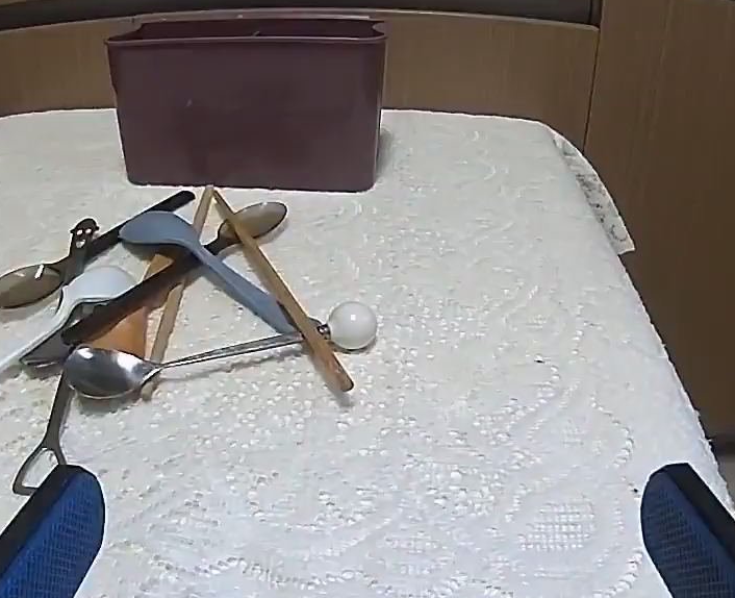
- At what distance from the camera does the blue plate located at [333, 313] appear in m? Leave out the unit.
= Not found.
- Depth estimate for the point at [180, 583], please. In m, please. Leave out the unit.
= 0.185
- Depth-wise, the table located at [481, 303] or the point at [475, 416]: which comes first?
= point at [475, 416]
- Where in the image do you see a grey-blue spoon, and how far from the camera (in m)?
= [179, 241], 0.331 meters
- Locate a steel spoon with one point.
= [111, 373]
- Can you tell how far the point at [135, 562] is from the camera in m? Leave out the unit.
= 0.190
